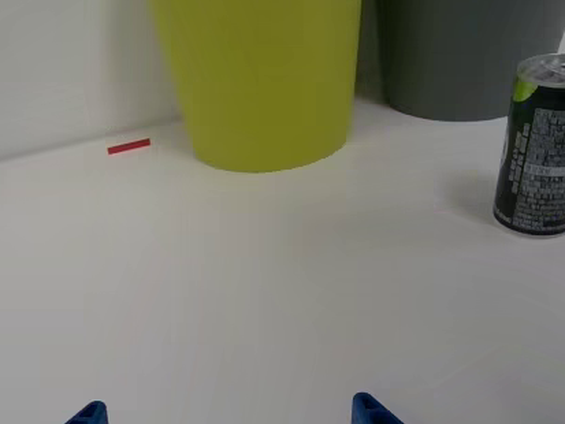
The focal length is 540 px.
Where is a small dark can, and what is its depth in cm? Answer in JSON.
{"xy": [534, 148], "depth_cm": 32.0}
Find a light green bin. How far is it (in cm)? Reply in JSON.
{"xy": [260, 4], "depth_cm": 38.7}
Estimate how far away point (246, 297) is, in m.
0.35
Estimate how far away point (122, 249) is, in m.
0.41
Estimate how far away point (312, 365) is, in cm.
28.9
